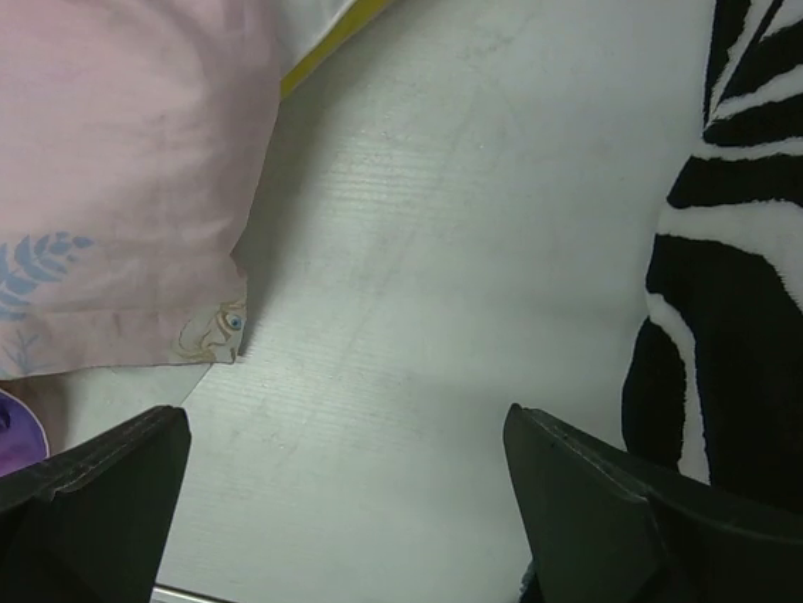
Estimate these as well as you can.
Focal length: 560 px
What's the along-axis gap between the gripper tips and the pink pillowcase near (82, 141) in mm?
Close to 130 mm.

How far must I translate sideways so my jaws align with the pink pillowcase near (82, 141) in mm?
Around 107 mm to the left.

